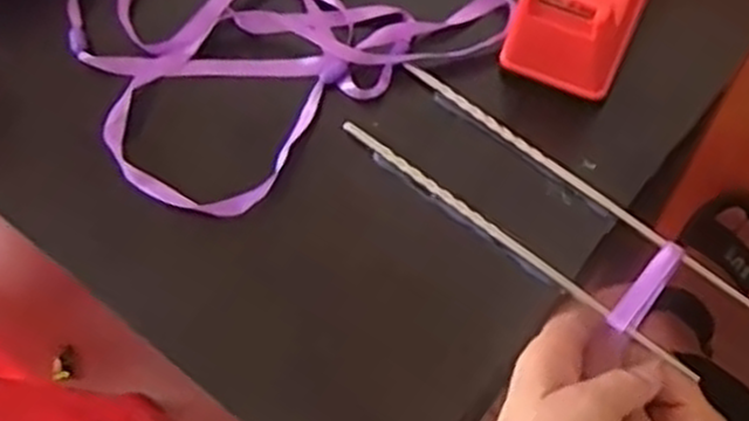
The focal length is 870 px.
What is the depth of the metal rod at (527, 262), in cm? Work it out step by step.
Opposite edges: (343, 125), (697, 382)
True size ≈ 22.6 cm
Size in the image = √((697 - 343)² + (382 - 125)²) = 437 px
Distance from the camera = focal length · true size / size in the image = 870 · 22.6 / 437 = 45.0 cm
